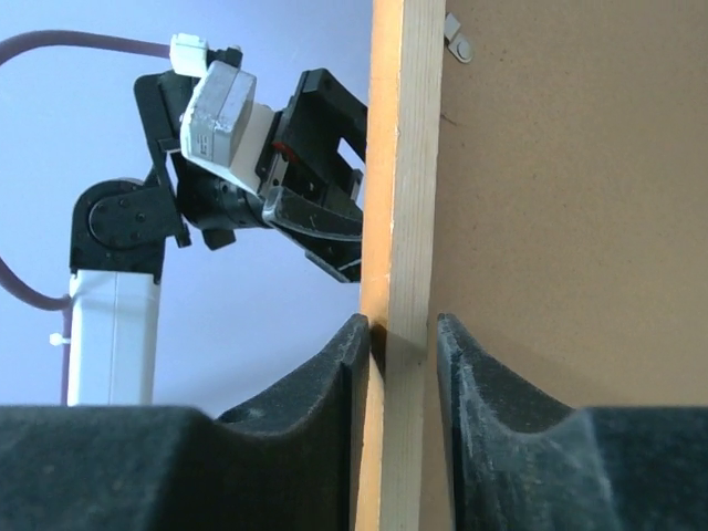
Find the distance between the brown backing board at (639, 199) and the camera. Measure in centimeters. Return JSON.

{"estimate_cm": 19.9}

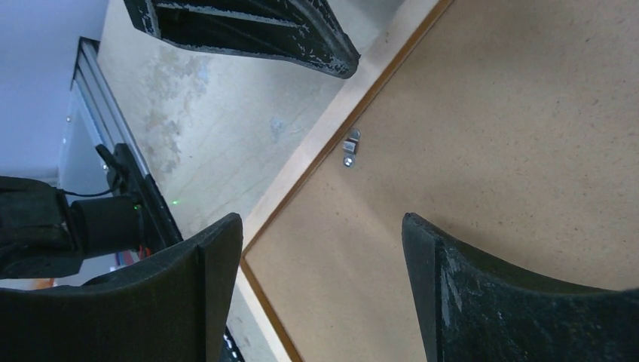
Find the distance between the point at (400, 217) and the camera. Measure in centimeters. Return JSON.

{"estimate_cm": 17.1}

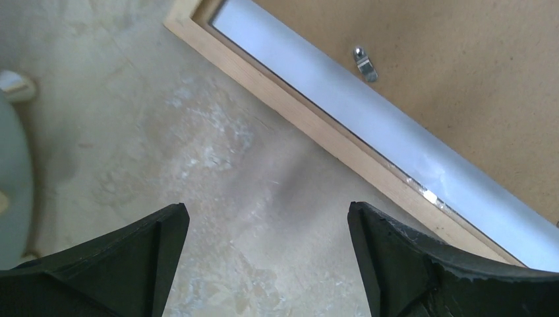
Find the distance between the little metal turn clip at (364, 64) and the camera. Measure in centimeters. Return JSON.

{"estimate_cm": 19.8}

